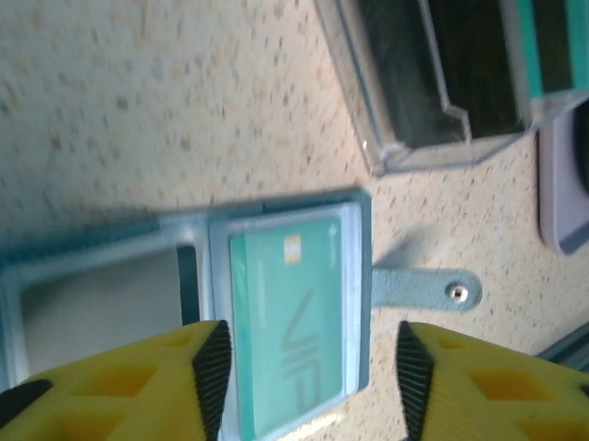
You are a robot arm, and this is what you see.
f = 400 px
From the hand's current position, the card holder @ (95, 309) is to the left.
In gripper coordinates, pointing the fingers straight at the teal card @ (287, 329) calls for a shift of 1.0 cm to the left and 5.1 cm down.
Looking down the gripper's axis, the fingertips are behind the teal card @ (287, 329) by 5.4 cm.
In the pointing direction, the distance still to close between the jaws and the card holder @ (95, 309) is 2.4 cm.
